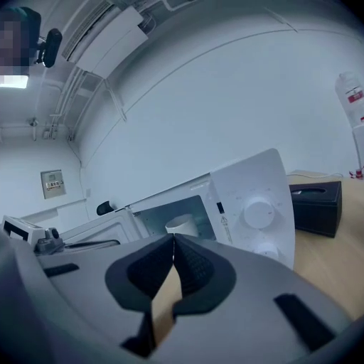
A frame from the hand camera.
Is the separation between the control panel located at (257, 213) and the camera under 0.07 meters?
Nope.
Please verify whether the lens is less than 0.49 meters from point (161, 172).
Nope.
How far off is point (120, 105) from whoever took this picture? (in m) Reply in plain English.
The camera is separated from point (120, 105) by 1.26 meters.
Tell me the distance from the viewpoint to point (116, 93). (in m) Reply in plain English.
The camera sees point (116, 93) at a depth of 1.25 meters.
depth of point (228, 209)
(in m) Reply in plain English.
The estimated depth of point (228, 209) from the camera is 0.16 meters.
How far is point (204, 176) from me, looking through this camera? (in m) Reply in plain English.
Point (204, 176) has a depth from the camera of 0.20 meters.
